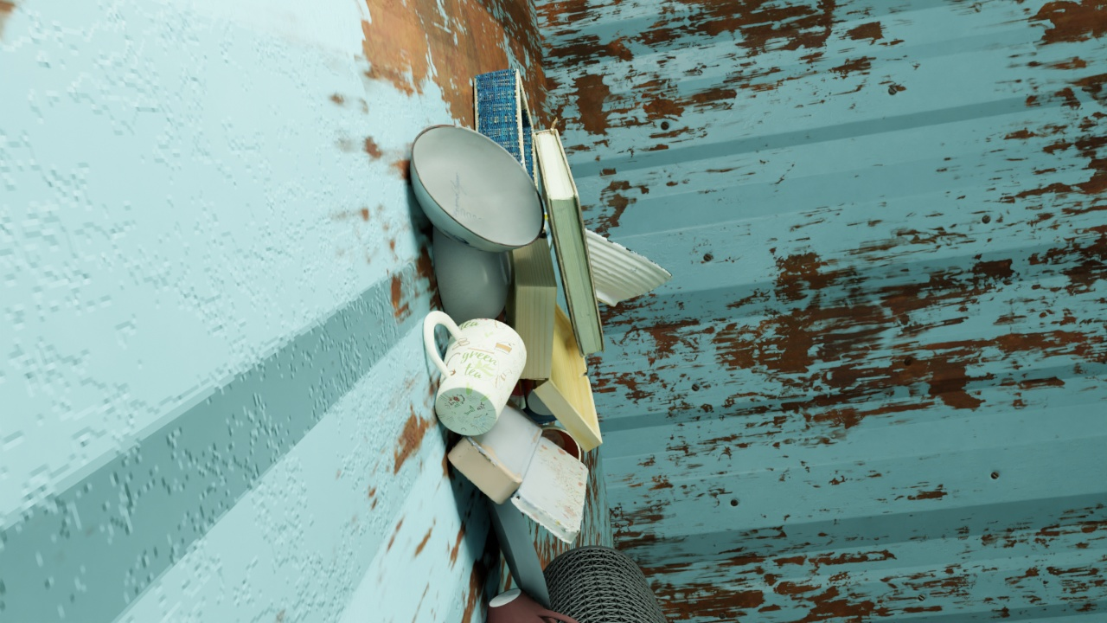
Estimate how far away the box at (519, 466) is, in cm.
84.9
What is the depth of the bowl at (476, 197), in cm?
78.5
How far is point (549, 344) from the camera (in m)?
0.946
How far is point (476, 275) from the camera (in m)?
0.834
